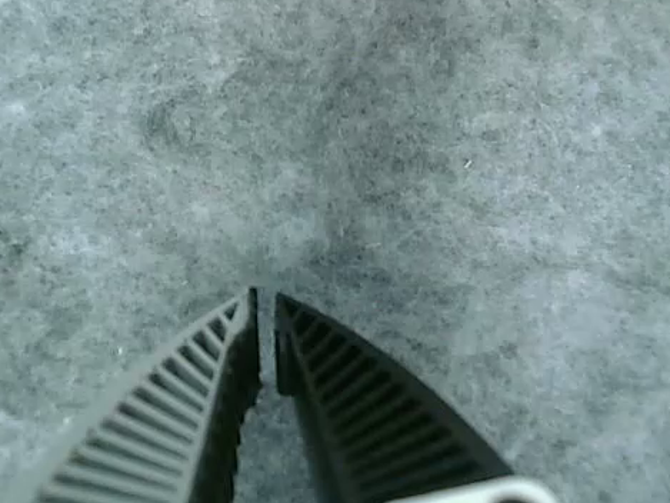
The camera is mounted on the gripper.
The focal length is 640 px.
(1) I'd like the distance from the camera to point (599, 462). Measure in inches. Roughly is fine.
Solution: 7 inches from the camera.
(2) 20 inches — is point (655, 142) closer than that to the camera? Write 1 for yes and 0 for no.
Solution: 1
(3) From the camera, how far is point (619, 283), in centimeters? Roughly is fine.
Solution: About 17 centimeters from the camera.
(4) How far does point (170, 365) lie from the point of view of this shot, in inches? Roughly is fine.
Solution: It's about 4 inches away.
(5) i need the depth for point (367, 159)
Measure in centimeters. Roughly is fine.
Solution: That's 17 centimeters.
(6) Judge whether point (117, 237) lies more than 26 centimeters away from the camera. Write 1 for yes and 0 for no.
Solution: 0
